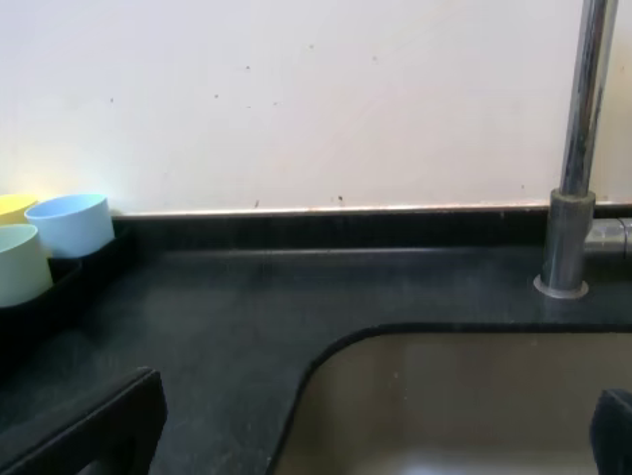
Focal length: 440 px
The remaining forward travel before the fingers are even with the sink basin near (431, 409) is 21cm.
The alignment correction needed for the sink basin near (431, 409) in the gripper's own frame is 4cm right and 24cm down.
The lateral shift required before the jaws line up with the chrome tap near (578, 235) is 17cm right.
Along the tool axis, the chrome tap near (578, 235) sits beyond the tool tip by 28cm.
